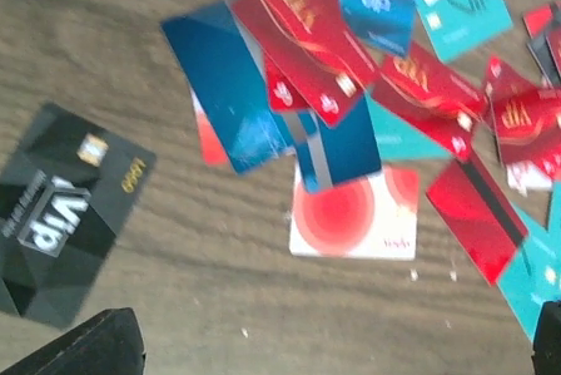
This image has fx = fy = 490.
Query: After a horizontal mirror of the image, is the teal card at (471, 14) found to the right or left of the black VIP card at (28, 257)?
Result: Left.
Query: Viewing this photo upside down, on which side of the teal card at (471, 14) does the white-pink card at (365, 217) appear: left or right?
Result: Right.
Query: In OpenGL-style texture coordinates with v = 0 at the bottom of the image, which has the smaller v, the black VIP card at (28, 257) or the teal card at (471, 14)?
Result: The black VIP card.
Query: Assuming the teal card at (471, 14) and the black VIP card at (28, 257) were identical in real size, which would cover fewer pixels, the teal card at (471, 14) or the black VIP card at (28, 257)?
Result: The teal card.
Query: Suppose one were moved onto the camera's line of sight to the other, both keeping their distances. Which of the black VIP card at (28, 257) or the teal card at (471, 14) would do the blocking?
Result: The black VIP card.
